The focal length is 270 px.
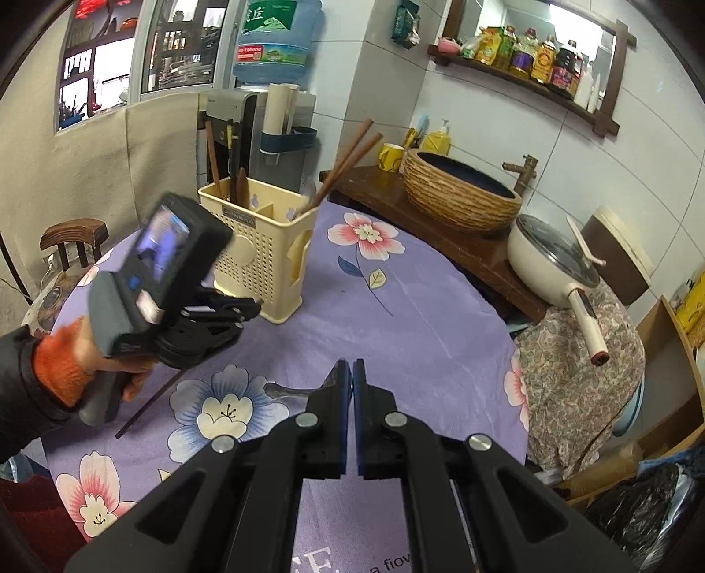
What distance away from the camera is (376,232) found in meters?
0.576

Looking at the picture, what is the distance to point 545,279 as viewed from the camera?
1.611ft

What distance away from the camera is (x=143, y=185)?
29.83 inches

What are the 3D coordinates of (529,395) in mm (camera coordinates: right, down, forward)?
(455, 247, 552)

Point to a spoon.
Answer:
(287, 391)

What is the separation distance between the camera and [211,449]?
0.203 feet

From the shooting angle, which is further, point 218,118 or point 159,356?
point 218,118

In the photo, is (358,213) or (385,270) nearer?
(385,270)

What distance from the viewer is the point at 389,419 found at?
79mm

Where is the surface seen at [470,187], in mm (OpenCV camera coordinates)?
(292, -273, 580)

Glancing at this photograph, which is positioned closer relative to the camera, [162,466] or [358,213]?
[162,466]

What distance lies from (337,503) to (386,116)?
1120 mm

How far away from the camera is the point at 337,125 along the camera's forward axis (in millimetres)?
774

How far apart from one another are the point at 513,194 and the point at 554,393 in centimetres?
60.9

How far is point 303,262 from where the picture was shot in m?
0.332

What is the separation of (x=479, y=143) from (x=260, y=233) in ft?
3.209

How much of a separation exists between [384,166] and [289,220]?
801 millimetres

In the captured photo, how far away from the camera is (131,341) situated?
128 mm
